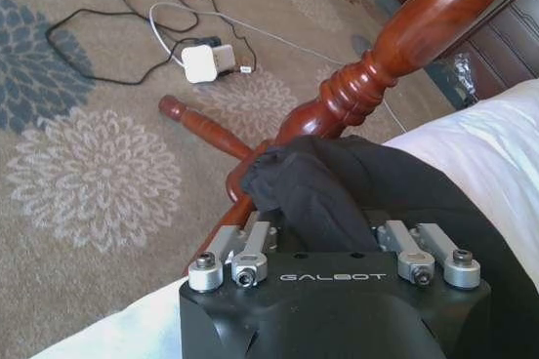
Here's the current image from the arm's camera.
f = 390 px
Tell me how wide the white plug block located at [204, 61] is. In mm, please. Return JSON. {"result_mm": 102}
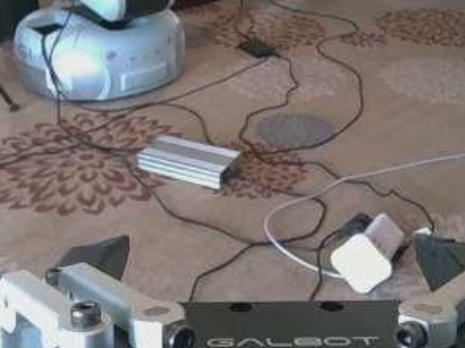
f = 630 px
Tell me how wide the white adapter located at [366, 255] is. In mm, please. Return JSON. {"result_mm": 102}
